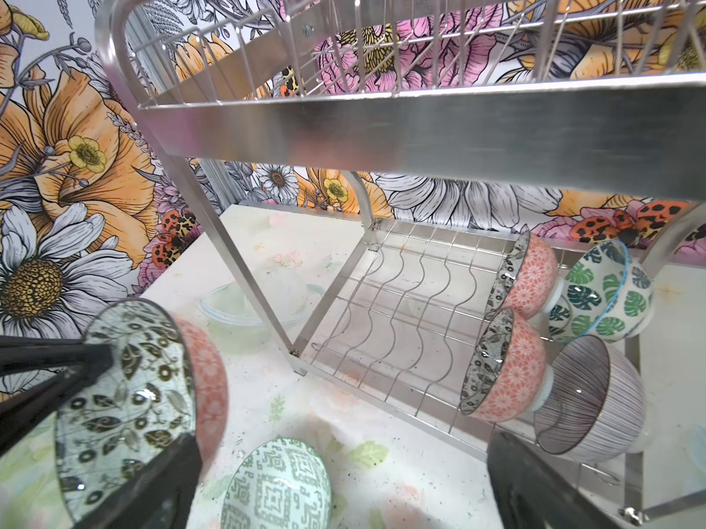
* **the pink bowl at x=506, y=370 side relative to gripper (left/right):** right
* **lateral correction for the leaf-patterned bowl at x=609, y=270 (cm):** right by 32
* **the leaf-patterned bowl at x=609, y=270 approach-axis distance ahead of gripper (cm):** 25
* **gripper approach distance the pink bowl at x=506, y=370 (cm):** 14
